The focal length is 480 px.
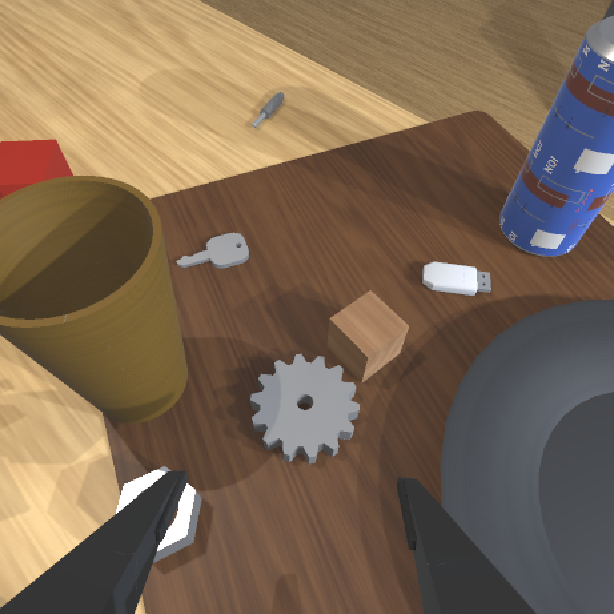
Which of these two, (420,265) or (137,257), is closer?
(137,257)

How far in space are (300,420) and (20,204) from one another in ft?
0.506

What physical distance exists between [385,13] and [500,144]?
1.830 meters

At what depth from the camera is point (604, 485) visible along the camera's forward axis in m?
0.232

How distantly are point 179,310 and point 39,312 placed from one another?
87mm

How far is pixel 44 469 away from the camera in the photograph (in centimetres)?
23.9

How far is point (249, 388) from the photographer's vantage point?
0.861 feet

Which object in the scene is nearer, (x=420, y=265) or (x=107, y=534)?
(x=107, y=534)

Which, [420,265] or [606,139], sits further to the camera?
[420,265]

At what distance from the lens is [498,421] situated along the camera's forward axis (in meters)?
0.241

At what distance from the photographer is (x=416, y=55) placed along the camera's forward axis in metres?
1.706

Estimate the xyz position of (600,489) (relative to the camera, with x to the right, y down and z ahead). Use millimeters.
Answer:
(141, 87, 231)

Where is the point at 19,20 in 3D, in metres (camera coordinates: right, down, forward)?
(-0.294, -0.293, 0.486)

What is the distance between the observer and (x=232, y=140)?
1.258 feet

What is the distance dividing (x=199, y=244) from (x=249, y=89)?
18.6cm

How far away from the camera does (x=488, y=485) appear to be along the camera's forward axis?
8.79 inches

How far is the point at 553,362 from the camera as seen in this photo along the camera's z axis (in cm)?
26.1
